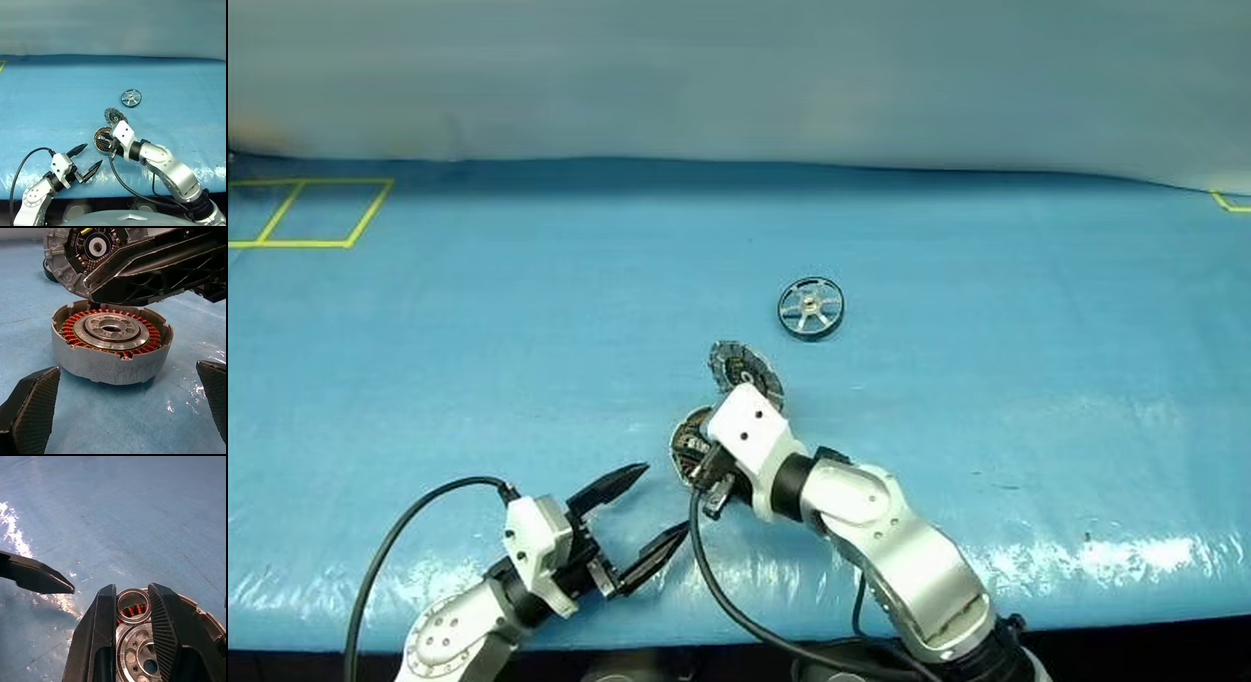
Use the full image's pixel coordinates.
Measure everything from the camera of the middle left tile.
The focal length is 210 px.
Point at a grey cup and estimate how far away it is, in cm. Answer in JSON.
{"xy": [109, 367], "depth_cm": 12.4}
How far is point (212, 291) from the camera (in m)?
0.12
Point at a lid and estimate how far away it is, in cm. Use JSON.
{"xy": [92, 246], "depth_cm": 17.1}
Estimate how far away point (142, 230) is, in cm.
16.9
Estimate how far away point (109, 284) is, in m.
0.11
